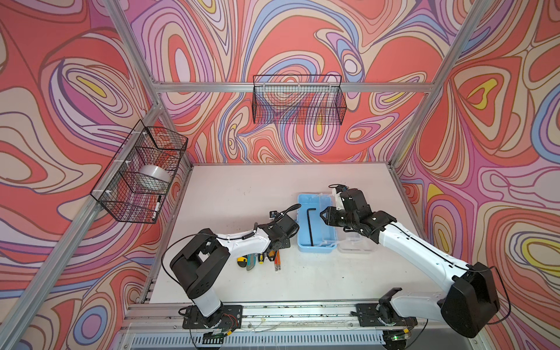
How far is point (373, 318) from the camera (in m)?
0.741
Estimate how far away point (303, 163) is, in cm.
127.8
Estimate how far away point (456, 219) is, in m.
0.817
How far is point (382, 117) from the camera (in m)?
1.072
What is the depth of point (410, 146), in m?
1.126
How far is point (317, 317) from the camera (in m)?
0.757
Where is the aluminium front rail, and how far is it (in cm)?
(319, 324), 73.7 cm
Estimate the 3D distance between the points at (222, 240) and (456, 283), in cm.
48.6
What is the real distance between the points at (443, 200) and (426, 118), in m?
0.396
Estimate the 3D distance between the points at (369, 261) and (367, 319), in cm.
21.7
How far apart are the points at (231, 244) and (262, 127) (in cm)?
74.2
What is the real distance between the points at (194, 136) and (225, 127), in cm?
18.1
